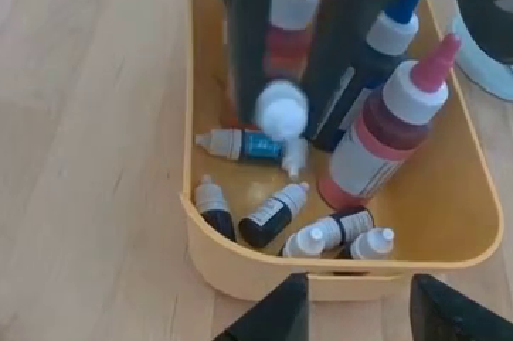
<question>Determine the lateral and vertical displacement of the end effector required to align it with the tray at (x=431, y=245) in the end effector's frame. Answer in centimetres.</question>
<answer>right 5.2 and down 4.0</answer>
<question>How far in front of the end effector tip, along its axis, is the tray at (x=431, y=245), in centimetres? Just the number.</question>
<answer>13.9</answer>
